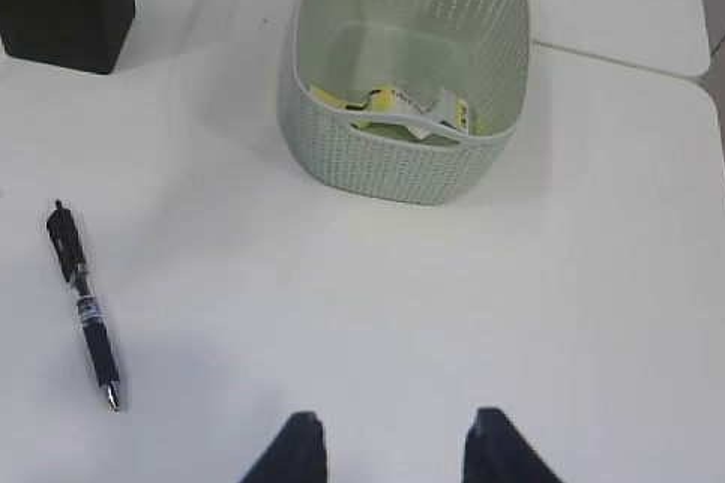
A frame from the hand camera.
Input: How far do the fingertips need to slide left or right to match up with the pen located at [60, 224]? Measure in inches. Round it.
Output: 8 in left
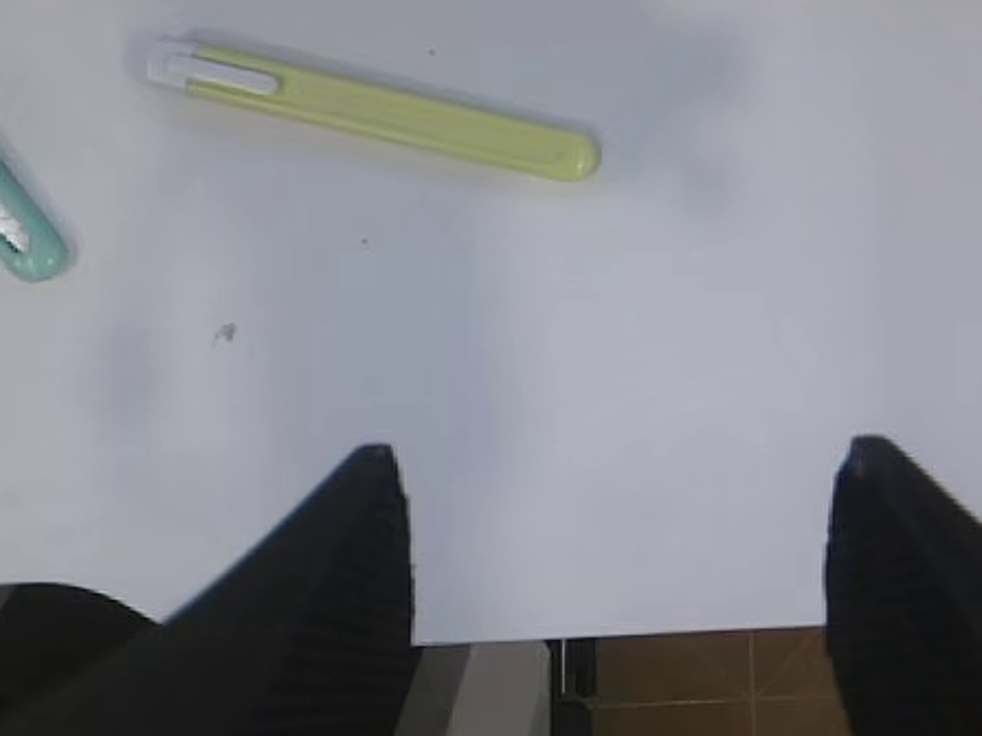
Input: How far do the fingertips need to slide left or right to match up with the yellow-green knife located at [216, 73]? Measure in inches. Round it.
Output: 4 in left
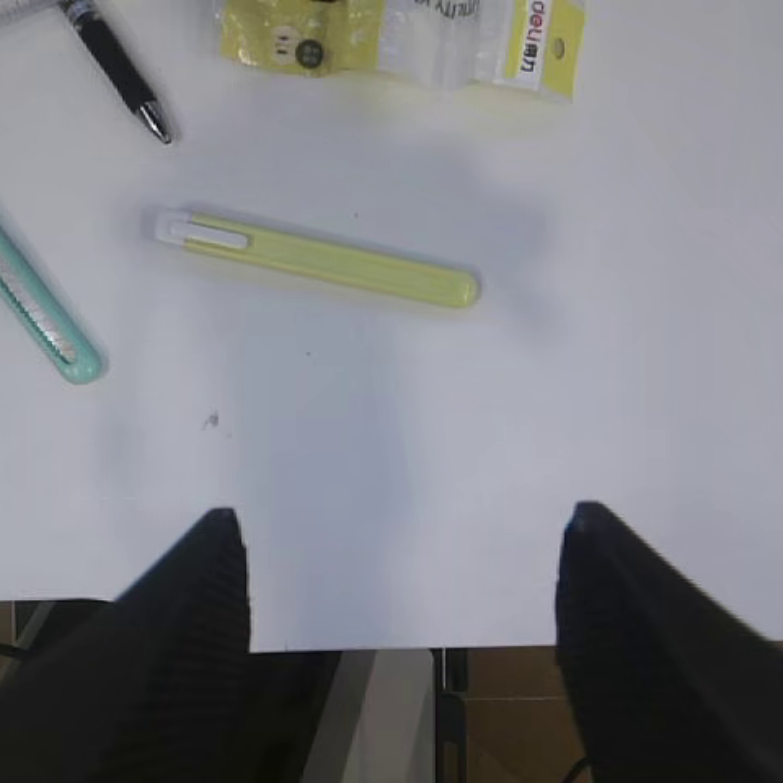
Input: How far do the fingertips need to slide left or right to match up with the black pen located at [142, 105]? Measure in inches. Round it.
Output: 4 in left
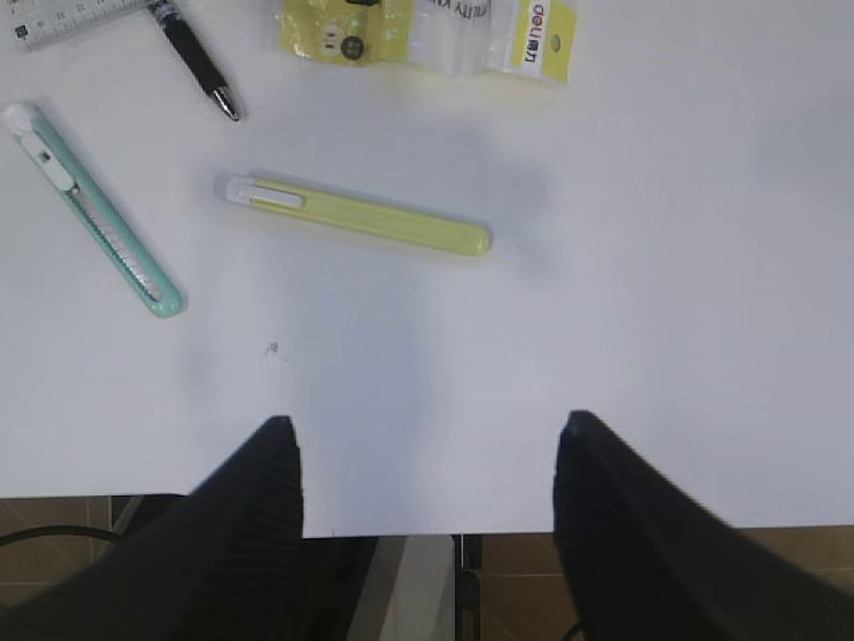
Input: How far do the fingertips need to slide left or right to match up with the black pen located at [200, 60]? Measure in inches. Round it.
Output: 4 in left
